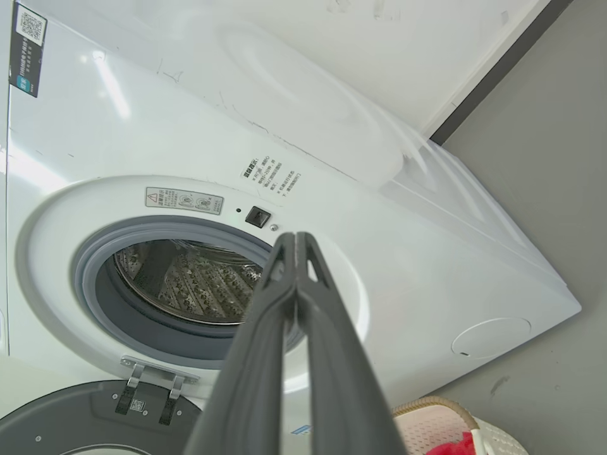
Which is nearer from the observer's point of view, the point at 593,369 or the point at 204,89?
the point at 204,89

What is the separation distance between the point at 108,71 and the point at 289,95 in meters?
0.204

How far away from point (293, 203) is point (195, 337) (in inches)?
16.07

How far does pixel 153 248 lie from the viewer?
0.767m

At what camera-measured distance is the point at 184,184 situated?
0.313 meters

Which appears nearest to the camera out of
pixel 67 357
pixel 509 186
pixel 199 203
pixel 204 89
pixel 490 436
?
pixel 204 89

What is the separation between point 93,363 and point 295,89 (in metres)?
0.560

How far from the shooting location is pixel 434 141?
904 millimetres

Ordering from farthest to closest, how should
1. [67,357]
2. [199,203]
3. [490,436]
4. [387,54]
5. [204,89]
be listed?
[387,54]
[67,357]
[490,436]
[199,203]
[204,89]

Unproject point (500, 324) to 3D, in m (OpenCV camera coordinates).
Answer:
(0.278, 0.137, 0.444)

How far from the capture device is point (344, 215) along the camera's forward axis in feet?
1.040

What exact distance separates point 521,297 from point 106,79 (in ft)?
1.698

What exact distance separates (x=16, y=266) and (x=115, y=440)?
0.317m

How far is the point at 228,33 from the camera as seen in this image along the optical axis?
452 millimetres

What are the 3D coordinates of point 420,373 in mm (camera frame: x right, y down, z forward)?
(197, 248, 530)

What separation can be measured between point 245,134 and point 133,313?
42.5 centimetres

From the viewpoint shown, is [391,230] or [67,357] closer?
[391,230]

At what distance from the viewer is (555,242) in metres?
0.526

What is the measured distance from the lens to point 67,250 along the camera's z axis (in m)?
0.371

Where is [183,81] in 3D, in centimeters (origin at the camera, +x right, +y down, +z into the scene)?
(-9.7, -11.8, 24.3)

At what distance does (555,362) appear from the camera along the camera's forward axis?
0.453 m

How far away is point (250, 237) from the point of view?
0.362 m

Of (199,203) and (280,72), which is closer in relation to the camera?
(199,203)
